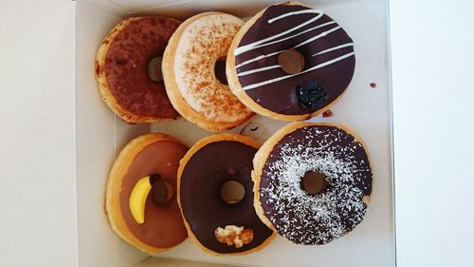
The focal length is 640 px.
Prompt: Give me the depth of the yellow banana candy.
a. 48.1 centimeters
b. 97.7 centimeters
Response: a.

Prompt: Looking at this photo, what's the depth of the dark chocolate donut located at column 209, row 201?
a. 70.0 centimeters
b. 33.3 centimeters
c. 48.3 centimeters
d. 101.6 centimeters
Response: c.

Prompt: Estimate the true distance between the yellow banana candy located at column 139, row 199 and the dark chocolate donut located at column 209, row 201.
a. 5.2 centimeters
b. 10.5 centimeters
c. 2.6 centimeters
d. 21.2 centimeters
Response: a.

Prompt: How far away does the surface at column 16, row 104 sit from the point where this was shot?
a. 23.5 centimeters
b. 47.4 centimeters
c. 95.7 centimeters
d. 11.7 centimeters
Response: b.

